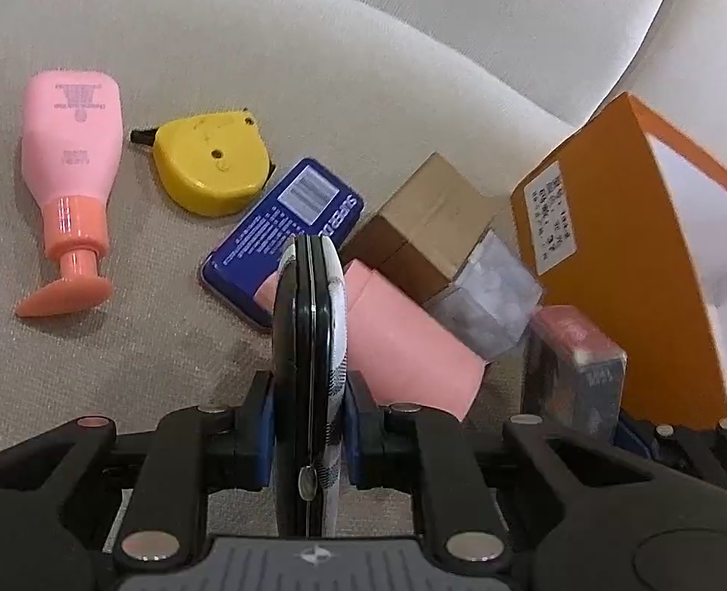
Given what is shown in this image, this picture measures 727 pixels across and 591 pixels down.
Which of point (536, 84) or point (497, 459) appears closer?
point (497, 459)

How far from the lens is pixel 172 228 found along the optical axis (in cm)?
22.3

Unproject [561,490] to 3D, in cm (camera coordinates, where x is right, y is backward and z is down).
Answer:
(2.9, -7.4, 2.8)

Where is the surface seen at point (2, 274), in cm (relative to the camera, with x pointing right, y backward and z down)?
(-13.4, -17.6, -0.7)

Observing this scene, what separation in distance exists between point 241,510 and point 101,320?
0.288ft

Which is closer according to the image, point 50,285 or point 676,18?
point 50,285

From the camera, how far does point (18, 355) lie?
6.65 inches

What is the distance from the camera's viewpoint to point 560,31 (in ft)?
1.56

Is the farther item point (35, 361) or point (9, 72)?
point (9, 72)

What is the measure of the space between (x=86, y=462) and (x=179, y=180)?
161mm

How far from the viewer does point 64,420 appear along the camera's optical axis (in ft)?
0.56

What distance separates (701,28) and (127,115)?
59.9cm

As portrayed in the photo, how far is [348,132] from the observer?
309 millimetres

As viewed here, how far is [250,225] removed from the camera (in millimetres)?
225

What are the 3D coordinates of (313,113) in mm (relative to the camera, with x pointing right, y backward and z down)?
(-27, -301, -103)

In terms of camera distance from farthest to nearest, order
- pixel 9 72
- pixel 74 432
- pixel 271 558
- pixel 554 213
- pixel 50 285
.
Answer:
pixel 554 213, pixel 9 72, pixel 50 285, pixel 74 432, pixel 271 558

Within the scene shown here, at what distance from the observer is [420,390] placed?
0.21m

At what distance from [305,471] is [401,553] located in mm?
63

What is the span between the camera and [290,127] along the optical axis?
0.29m

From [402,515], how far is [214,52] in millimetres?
258

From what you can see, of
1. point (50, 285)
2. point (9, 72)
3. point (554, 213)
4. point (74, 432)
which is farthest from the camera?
point (554, 213)

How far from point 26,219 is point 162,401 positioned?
0.09 metres

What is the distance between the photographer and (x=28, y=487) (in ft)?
0.24
